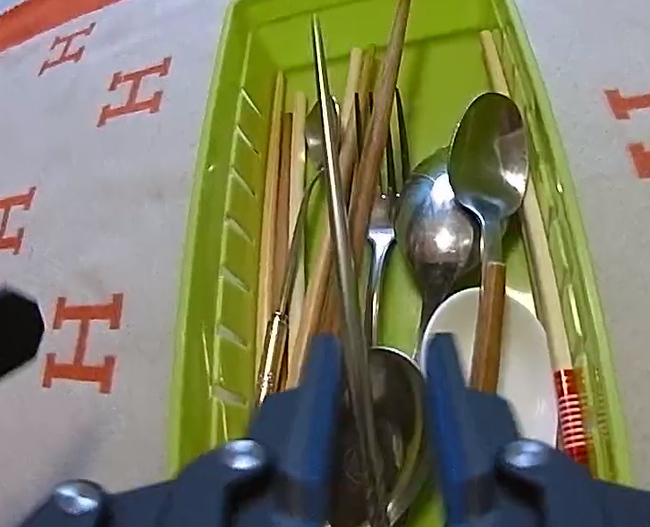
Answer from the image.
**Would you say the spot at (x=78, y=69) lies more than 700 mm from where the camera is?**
No.

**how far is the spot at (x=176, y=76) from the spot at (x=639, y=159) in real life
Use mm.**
Around 239 mm.

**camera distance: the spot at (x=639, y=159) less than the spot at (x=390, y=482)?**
No.

